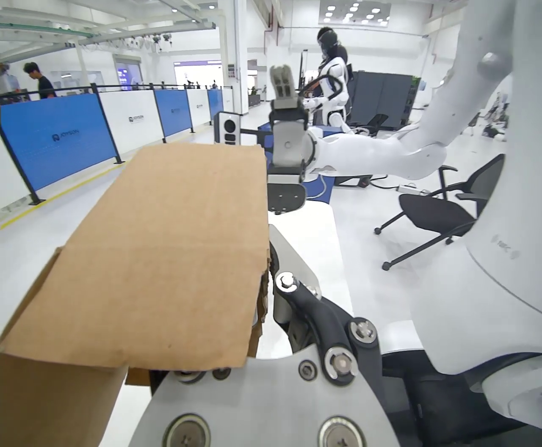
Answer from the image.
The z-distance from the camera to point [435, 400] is 58.3cm.
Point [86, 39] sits 495.9cm from the camera.
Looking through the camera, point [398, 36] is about 527.1cm away.
